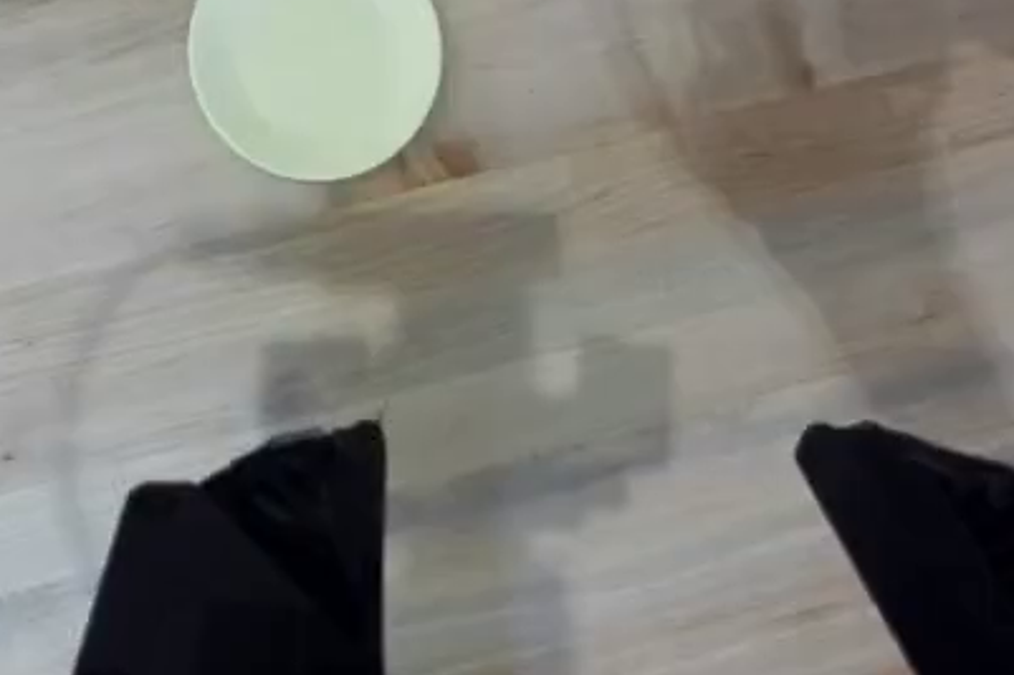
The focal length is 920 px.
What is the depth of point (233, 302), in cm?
43.4
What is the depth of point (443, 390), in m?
0.442
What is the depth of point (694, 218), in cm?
44.1
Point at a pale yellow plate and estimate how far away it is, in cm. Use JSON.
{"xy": [317, 49], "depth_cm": 42.3}
